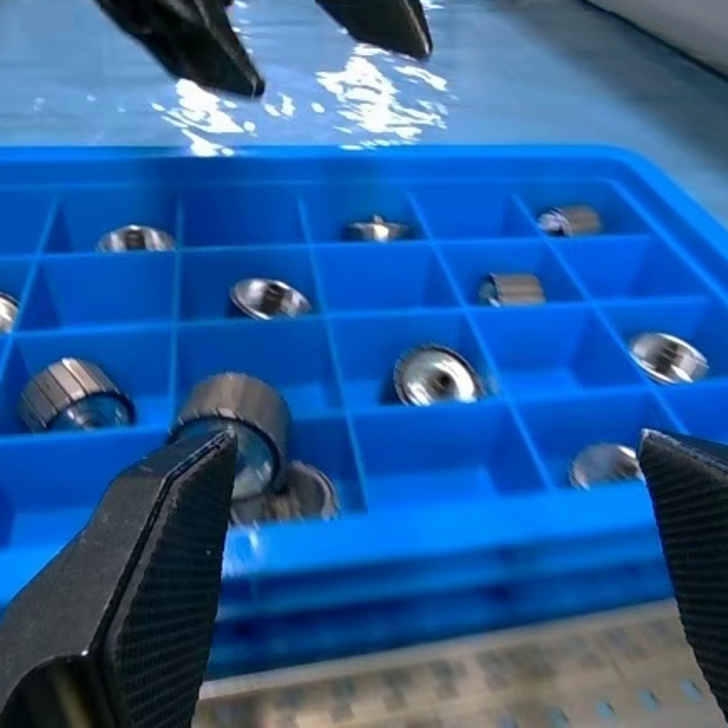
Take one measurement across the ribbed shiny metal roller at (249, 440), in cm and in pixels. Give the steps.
Actual size: about 3.5 cm
Edge pixels: (195, 389), (284, 473)
Size in the image = sqrt((284 - 195)^2 + (473 - 389)^2) = 122 px
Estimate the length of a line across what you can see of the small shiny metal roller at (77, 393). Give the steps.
Actual size: about 3.3 cm
Edge pixels: (20, 396), (122, 392)
Size in the image = sqrt((122 - 20)^2 + (396 - 392)^2) = 102 px
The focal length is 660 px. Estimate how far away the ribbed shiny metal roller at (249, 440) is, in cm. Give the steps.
Depth = focal length * actual size / size in the image = 660 * 3.5 / 122 = 18.9 cm
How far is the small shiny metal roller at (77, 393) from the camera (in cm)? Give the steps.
Depth = focal length * actual size / size in the image = 660 * 3.3 / 102 = 21.4 cm
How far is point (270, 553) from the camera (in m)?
0.152
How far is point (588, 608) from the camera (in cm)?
19.5
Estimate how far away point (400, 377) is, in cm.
23.8
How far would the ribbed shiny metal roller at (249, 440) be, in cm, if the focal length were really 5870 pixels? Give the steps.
Depth = focal length * actual size / size in the image = 5870 * 3.5 / 122 = 168.4 cm
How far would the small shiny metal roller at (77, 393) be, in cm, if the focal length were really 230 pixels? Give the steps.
Depth = focal length * actual size / size in the image = 230 * 3.3 / 102 = 7.4 cm
